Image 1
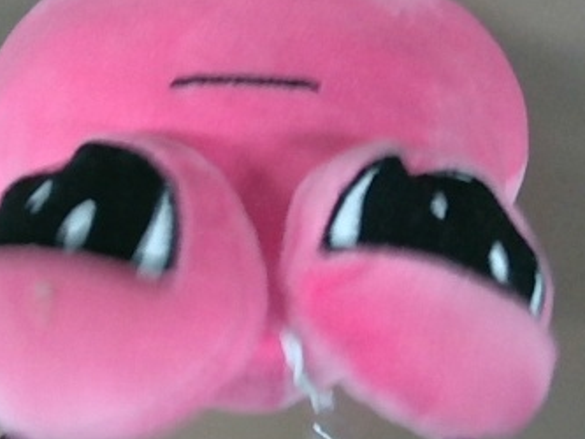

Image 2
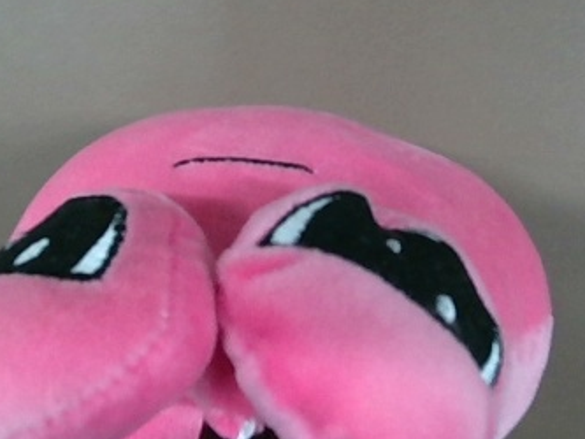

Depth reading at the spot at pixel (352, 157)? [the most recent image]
0.209 meters.
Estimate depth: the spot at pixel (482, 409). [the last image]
0.118 meters.
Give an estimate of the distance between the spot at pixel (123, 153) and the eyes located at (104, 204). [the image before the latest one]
0.016 meters.
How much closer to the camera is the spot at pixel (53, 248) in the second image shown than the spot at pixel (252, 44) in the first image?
0.050 meters.
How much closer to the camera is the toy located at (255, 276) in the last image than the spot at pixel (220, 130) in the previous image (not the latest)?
0.037 meters.
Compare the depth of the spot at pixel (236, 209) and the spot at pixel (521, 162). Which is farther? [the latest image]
The spot at pixel (521, 162).
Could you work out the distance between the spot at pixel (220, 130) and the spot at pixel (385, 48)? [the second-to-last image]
0.051 meters.
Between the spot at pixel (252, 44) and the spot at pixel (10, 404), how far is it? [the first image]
0.102 meters.
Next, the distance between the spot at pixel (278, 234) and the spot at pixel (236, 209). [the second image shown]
0.049 meters.
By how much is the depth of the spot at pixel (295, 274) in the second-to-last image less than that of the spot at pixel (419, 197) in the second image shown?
0.077 meters.
